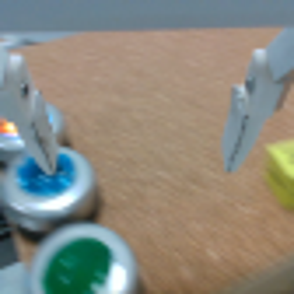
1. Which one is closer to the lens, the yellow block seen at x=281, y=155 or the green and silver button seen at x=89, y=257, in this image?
the green and silver button
